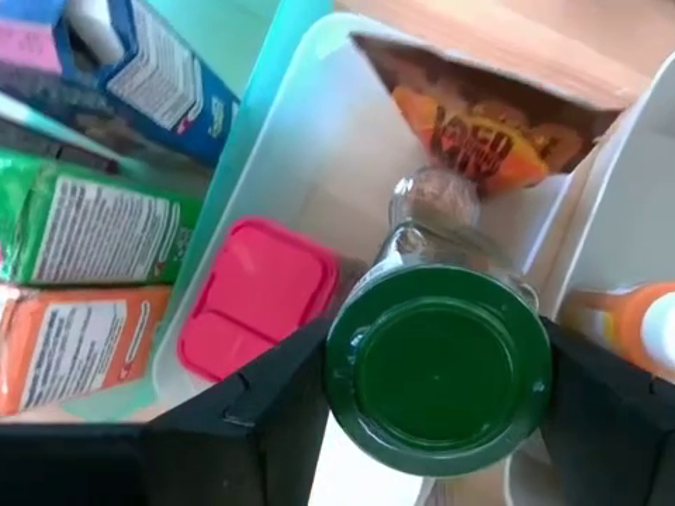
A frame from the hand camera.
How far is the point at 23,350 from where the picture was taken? Around 15.1 centimeters.
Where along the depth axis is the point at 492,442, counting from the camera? 8.4 centimeters.
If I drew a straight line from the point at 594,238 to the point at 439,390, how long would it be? roughly 18.1 centimeters
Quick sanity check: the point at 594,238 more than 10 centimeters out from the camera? yes
